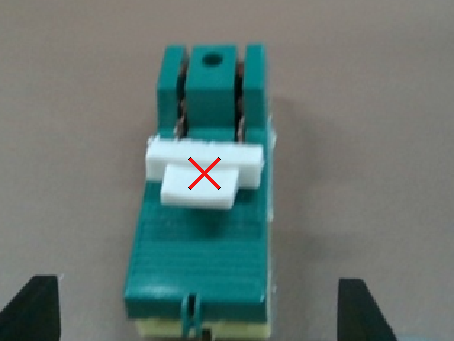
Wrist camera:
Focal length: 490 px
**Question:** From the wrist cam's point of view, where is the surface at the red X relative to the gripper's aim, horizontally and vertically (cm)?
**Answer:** Right: 0.2 cm and up: 4.7 cm

